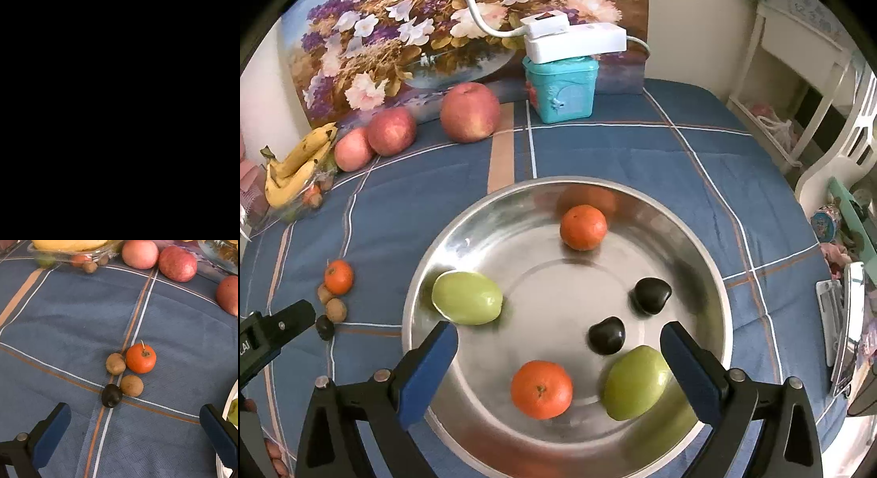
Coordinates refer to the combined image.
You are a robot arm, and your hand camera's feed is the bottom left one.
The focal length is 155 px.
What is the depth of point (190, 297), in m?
0.260
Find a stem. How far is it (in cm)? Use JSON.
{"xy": [143, 345], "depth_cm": 17.8}
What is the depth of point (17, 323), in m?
0.186
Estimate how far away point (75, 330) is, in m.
0.201
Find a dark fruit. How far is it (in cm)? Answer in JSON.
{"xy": [111, 395], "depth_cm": 16.2}
